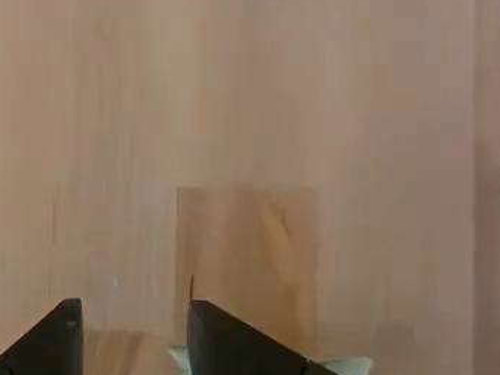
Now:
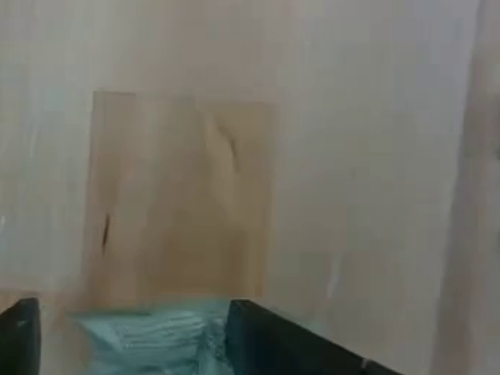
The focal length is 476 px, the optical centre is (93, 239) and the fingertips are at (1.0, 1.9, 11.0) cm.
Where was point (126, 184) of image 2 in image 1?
[204, 253]
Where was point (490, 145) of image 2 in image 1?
out of view
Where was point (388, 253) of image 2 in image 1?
[421, 298]
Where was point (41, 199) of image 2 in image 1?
[143, 265]
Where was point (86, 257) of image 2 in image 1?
[178, 307]
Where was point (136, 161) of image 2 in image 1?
[210, 235]
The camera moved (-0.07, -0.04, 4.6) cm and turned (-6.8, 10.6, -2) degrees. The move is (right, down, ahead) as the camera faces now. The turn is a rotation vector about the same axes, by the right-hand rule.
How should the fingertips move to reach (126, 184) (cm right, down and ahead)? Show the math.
In image 1: (204, 253)
Lens distortion: small
With the camera's turn undone = (204, 253) rotated by (6.8, -10.6, 2) degrees = (115, 199)
Shift in y = 199 - 184 = 15 px
Pixels from centre = 199 - 239 = -40 px
Depth = (focal length × move down - pixels from centre × move ahead) / shift = (476 × (-0.04) - (-40) × 4.6) / 15 = (-19.04 - (-184)) / 15 = 164.96 / 15 = 11.0 cm
Right of the camera = (x - centre x) × depth / focal length = (126 - 93) × 11.0 / 476 = 0.8 cm
Down from the camera = (y - centre y) × depth / focal length = (184 - 239) × 11.0 / 476 = -1.3 cm
Offset = (right, down, depth) - fingertips = (0.8, -1.3, 11.0) - (1.0, 1.9, 11.0) = (-0.2, -3.2, 0.0) cm
Is that point where the fingertips would close? no
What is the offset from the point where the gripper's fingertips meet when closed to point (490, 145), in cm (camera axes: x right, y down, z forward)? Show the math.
In image 1: out of view, so can't triangulate
Depth ≈ 11.4 cm
Right of the camera = (x - centre x) × depth / focal length = (490 - 93) × 11.4 / 476 = 9.5 cm
Down from the camera = (y - centre y) × depth / focal length = (145 - 239) × 11.4 / 476 = -2.3 cm
Offset = (right, down, depth) - fingertips = (9.5, -2.3, 11.4) - (1.0, 1.9, 11.0) = (8.5, -4.2, 0.4) cm
Is that point where the fingertips would close? no
